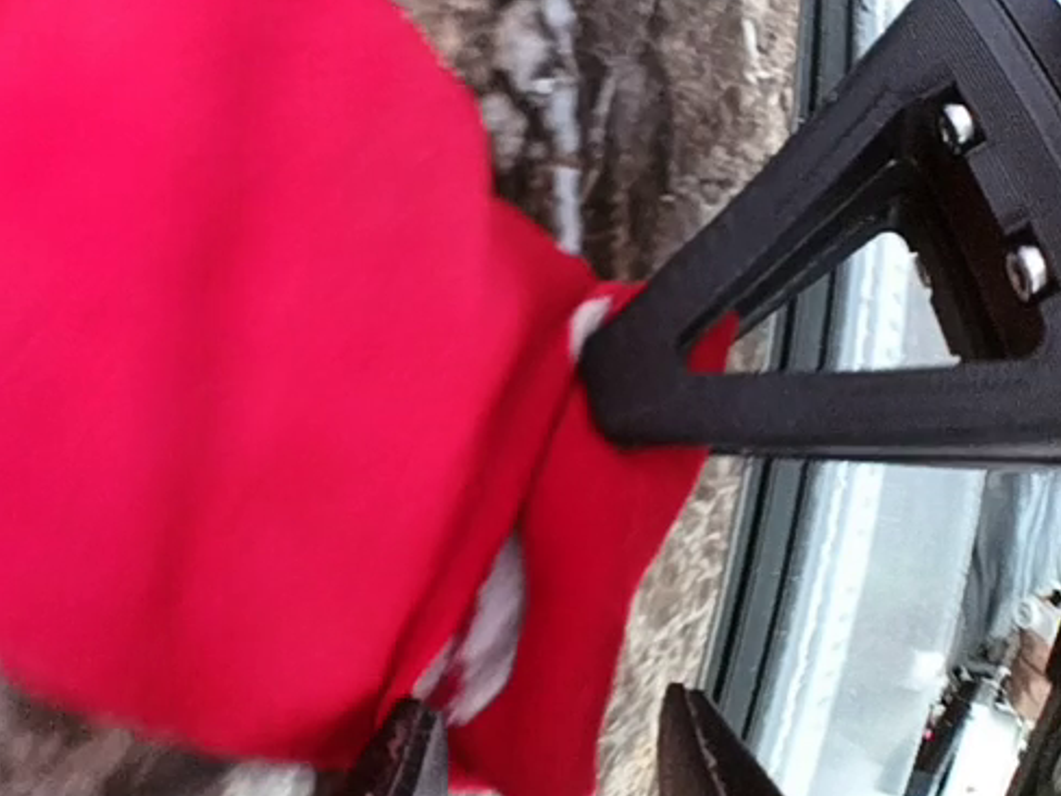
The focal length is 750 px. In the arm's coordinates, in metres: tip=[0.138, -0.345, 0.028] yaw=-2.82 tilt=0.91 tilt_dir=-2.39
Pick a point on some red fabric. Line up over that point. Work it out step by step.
Red fabric: pixel (220, 399)
Where the gripper would land: (519, 706)
Gap right in the image ≈ -0.035 m
Gap up in the image ≈ 0.047 m
Image right, in the arm's axes = (cos(yaw), sin(yaw)) = (cos(-2.82), sin(-2.82)) = (-0.949, -0.316)
Image up, in the arm's axes = (-sin(yaw), cos(yaw)) = (0.316, -0.949)
Move = gap right × image right + gap up × image up = -0.035 × (-0.949, -0.316) + 0.047 × (0.316, -0.949) = (0.048, -0.034) m
Goal = tip + move = (0.138, -0.345) + (0.048, -0.034) = (0.186, -0.379) m
Length of the move = √(0.048² + (-0.034)²) = 0.059 m
Lined up already (within 0.02 m)? 0.059 ≥ 0.02, so no
